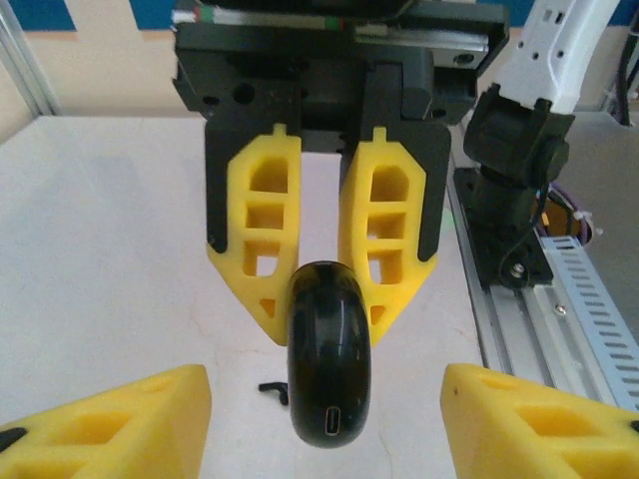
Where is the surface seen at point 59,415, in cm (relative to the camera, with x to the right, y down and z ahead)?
(-4.4, 3.0, 6.5)

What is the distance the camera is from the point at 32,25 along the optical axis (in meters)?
0.664

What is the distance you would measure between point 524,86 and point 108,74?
690 mm

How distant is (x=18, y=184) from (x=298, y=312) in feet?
2.056

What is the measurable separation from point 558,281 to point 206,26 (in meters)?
0.402

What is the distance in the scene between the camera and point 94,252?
0.443 metres

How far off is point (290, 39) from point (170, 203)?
44.5cm

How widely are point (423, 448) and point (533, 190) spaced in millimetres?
271

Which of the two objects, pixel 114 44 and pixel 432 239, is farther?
pixel 114 44

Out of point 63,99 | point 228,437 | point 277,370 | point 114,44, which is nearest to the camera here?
point 228,437

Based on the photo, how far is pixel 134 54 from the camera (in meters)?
0.677

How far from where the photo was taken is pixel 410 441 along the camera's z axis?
284 millimetres

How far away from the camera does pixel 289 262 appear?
112 millimetres

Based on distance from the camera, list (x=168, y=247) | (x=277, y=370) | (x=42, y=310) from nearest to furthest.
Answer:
(x=277, y=370), (x=42, y=310), (x=168, y=247)

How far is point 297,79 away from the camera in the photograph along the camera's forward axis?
0.364 ft

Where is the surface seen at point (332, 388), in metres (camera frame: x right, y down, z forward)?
(0.003, 0.033, 0.086)

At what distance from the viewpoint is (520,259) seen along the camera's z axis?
0.395 metres

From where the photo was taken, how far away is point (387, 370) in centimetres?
32.6

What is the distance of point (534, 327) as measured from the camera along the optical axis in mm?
350

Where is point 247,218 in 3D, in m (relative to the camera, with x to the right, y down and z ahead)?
(-0.020, -0.006, 0.110)

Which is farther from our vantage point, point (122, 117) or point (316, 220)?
point (122, 117)

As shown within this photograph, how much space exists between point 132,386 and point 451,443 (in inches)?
2.63
